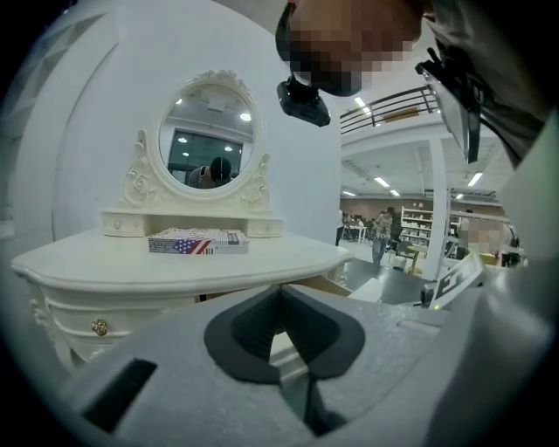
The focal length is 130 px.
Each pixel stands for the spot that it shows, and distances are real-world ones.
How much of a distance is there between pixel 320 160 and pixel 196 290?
1.037 metres

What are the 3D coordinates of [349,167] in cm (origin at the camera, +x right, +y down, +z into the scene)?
(223.0, -172.4, 374.3)

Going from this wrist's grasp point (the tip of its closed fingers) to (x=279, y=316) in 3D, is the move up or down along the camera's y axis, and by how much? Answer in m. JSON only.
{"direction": "down", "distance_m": 0.028}

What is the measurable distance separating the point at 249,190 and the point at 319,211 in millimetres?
551

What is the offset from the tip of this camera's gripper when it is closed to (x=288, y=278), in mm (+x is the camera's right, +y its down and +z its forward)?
(10, 65, 150)

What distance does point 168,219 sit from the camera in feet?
1.215

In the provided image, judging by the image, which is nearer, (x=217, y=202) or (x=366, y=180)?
(x=217, y=202)

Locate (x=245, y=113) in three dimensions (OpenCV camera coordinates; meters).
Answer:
(-0.187, -0.599, 0.596)

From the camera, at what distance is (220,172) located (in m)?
0.578

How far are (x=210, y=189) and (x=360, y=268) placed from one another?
2.718 metres

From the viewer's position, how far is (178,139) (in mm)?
453

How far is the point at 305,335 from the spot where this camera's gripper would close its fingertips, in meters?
0.046

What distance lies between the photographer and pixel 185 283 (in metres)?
0.172

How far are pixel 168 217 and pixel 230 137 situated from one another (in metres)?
0.485

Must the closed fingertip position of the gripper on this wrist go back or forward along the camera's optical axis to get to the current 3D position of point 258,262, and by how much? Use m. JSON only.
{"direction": "forward", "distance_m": 0.178}

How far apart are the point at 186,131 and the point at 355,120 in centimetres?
411.8

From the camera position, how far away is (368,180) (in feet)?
13.207

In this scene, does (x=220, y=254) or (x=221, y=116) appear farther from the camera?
(x=221, y=116)

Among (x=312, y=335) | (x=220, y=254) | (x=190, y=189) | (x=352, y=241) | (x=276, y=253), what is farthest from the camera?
(x=352, y=241)

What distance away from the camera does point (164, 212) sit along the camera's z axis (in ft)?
1.190

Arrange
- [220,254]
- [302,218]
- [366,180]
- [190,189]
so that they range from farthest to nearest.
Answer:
[366,180], [302,218], [190,189], [220,254]

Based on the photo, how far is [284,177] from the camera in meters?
0.745

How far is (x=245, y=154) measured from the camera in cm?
63.5

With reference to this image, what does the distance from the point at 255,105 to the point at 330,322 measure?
0.868m

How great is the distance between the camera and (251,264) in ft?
0.909

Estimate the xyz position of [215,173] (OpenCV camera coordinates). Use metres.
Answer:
(-0.305, -0.227, 0.567)
